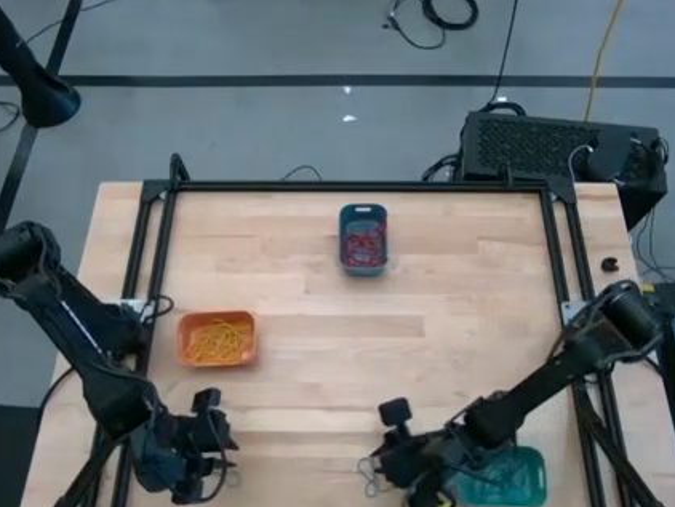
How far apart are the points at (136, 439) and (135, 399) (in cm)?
5.3
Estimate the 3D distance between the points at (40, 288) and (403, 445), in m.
0.57
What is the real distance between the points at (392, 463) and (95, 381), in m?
0.44
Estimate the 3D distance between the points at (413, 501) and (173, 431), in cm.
39.1
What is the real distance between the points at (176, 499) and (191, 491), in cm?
2.8
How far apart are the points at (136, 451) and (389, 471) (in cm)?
36.6
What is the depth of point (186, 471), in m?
0.79
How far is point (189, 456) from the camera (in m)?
0.79
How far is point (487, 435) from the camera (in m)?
0.73
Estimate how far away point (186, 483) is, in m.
0.77
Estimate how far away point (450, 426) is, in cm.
75.1
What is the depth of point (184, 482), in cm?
77.1
